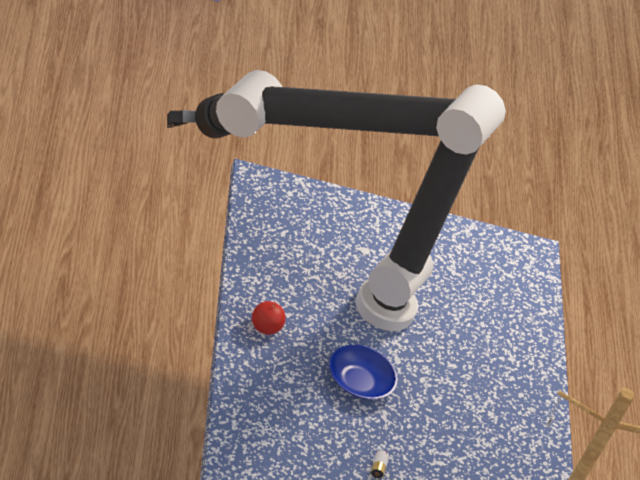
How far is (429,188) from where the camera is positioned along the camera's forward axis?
426.3 cm

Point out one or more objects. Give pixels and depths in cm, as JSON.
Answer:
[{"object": "bowl", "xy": [363, 371], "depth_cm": 437.1}]

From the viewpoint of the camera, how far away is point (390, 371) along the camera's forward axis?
436.8cm

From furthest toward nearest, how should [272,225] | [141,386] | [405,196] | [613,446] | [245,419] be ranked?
[405,196], [613,446], [141,386], [272,225], [245,419]

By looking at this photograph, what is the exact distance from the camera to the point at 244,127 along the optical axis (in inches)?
167.84

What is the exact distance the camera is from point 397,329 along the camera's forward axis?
4.479 m

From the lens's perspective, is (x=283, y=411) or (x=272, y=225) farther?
(x=272, y=225)

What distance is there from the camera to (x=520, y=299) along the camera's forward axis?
4667 millimetres

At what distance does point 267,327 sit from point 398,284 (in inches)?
10.91

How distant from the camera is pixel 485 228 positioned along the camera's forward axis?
4.795 m

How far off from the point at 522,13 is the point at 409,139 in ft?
2.554

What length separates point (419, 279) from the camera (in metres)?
4.420

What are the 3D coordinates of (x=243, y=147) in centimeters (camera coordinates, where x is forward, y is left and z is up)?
(572.0, 19.5, 23.6)

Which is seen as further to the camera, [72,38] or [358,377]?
[72,38]

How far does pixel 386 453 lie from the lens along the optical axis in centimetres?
420.5

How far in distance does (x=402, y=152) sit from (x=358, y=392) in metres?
1.665

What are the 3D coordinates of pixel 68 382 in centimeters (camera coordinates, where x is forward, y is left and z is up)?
(497.3, 55.8, -31.6)

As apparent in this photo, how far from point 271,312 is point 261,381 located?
142mm
